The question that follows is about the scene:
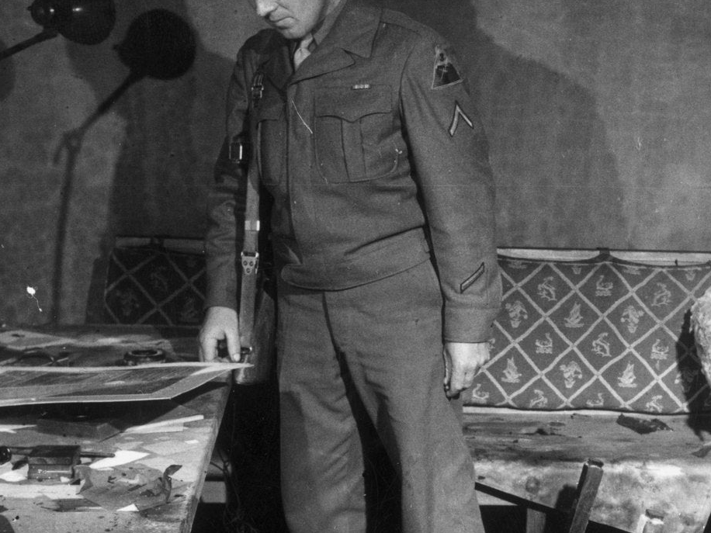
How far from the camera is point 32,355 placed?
10.9ft

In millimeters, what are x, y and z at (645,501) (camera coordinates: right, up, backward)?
(1007, -818, -3567)

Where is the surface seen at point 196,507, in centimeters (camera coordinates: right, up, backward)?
(-31, -48, -214)

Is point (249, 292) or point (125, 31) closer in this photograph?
point (249, 292)

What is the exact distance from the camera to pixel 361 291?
9.54 feet

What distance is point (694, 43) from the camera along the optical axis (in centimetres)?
436

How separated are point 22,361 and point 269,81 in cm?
109

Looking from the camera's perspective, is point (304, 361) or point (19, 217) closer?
point (304, 361)

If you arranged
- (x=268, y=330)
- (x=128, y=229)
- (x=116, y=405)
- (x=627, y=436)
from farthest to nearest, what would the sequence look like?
(x=128, y=229), (x=627, y=436), (x=268, y=330), (x=116, y=405)

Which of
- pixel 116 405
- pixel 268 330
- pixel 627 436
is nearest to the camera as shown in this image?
pixel 116 405

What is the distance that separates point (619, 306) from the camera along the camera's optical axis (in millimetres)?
4206

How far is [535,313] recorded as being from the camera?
4.25m

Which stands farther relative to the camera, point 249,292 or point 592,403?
point 592,403

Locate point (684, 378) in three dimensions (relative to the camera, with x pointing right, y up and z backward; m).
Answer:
(1.34, -0.46, -4.19)

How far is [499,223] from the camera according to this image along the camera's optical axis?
4.56 metres

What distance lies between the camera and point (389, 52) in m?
2.88

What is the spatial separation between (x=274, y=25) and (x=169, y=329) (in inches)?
51.9

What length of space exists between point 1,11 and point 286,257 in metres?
2.18

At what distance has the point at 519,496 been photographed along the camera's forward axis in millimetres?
3616

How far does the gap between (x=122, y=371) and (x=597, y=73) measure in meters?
2.48

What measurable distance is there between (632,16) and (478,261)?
79.2 inches

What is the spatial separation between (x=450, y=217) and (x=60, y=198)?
7.79 ft

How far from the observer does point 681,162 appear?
175 inches
